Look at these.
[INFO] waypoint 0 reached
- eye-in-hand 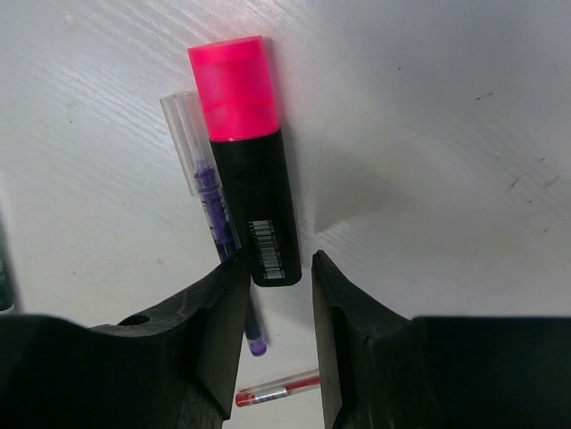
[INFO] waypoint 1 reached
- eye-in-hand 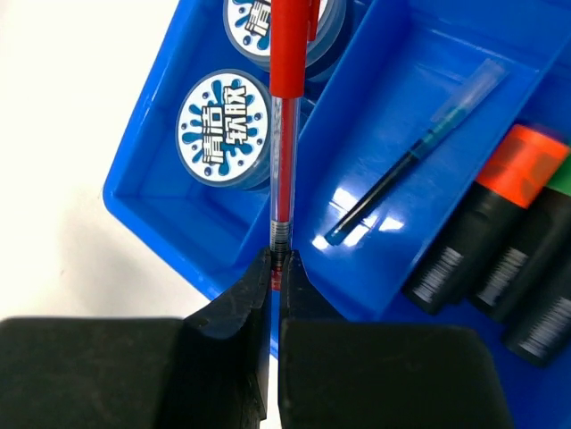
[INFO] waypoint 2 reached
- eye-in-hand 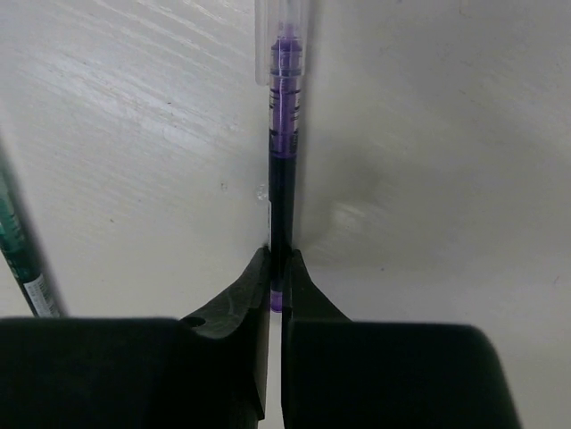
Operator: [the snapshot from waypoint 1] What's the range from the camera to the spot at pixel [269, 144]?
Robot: 0.179 m
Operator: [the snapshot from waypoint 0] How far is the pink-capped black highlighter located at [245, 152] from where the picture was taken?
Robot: 0.128 m
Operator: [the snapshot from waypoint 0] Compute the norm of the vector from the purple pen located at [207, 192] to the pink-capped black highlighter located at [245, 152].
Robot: 0.031 m
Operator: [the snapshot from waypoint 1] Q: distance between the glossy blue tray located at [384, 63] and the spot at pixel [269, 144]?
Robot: 0.095 m
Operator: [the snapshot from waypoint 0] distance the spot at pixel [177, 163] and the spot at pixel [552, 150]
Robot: 0.150 m
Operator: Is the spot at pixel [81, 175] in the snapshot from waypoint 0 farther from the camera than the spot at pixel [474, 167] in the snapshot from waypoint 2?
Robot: yes
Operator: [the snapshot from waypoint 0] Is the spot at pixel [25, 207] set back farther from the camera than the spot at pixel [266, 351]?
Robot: no
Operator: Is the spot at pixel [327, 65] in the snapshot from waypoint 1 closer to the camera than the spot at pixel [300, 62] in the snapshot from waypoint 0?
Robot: no
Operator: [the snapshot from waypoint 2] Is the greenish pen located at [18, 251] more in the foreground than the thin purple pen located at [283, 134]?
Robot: no
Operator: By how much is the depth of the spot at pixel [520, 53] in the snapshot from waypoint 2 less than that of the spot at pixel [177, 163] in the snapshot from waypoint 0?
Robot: 0.048 m
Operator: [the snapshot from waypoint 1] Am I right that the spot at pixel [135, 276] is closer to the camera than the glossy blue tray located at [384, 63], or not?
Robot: no
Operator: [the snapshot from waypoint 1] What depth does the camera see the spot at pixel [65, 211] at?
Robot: 0.355 m
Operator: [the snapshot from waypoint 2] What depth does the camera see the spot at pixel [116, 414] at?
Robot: 0.029 m
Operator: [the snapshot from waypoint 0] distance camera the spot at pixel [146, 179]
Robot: 0.155 m
